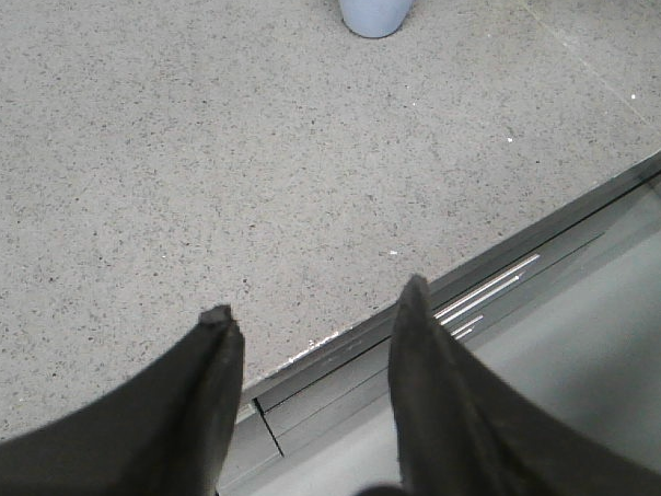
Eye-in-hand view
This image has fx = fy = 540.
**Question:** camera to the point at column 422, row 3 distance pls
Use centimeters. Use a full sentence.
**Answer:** Along the camera's viewing axis, the point at column 422, row 3 is 48.3 centimeters out.

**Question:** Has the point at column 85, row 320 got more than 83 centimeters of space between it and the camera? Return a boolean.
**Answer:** false

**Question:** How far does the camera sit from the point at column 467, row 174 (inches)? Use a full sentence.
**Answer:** The estimated depth of the point at column 467, row 174 from the camera is 16.0 inches.

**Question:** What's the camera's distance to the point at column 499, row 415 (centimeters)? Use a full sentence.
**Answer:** The distance from the camera to the point at column 499, row 415 is 7.8 centimeters.

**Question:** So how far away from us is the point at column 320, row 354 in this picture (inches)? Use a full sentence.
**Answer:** From where the picture was taken, the point at column 320, row 354 is about 14.1 inches away.

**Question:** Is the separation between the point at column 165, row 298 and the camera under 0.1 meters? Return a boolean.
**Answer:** false

